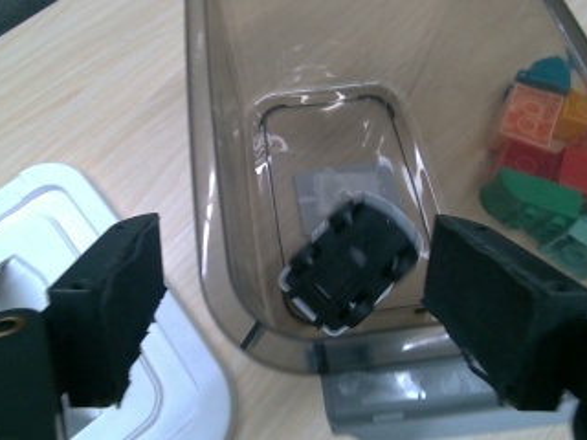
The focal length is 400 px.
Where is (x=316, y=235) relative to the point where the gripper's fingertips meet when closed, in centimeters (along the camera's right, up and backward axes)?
(1.3, -0.2, -12.5)

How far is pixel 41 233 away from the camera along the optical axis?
267 millimetres

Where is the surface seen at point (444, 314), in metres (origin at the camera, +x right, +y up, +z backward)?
(0.035, -0.022, -0.096)

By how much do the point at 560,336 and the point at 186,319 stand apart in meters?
0.208

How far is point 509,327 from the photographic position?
7.5 centimetres

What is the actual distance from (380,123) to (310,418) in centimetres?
21.4

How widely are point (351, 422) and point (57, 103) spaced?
333mm

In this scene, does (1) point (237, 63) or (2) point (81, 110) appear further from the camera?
(2) point (81, 110)

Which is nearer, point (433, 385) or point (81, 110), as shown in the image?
point (433, 385)

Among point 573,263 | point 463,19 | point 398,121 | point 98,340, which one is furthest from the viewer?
point 398,121

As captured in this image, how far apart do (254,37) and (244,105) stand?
0.059m

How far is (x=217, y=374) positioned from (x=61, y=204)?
16.8 centimetres

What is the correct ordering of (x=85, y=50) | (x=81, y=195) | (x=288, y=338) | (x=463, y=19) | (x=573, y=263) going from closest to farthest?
(x=288, y=338), (x=573, y=263), (x=463, y=19), (x=81, y=195), (x=85, y=50)

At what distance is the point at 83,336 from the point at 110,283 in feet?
0.033

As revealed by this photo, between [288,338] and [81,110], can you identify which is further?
[81,110]

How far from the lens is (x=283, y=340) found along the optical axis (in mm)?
123

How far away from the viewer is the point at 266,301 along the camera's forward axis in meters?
0.257

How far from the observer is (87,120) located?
314mm

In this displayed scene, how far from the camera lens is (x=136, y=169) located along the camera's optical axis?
0.970 feet

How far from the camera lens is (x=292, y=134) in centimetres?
30.9

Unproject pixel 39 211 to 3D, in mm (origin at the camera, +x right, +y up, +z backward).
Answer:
(-185, 6, -274)

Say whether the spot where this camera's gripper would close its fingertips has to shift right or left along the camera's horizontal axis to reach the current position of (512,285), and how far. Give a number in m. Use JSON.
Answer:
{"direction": "right", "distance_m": 0.039}

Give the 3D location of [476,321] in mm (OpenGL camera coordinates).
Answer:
(37, -21, -85)

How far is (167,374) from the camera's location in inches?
9.10

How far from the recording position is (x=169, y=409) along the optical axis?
0.734 feet

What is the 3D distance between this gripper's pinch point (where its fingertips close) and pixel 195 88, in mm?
89

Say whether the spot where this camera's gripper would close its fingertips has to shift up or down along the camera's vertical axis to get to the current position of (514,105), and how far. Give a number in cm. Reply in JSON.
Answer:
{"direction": "up", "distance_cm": 6.6}
